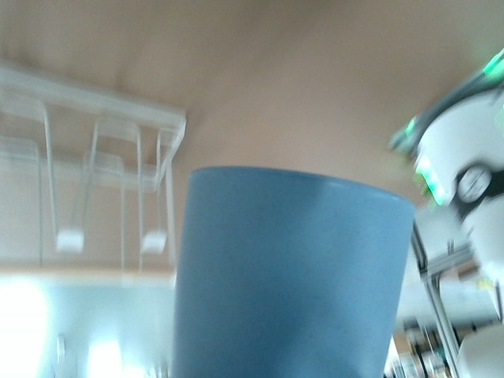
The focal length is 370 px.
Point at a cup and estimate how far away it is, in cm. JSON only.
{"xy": [286, 317], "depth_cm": 9.0}
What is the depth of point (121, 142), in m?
0.444
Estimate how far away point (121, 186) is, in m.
0.522
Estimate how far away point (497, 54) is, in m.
0.436
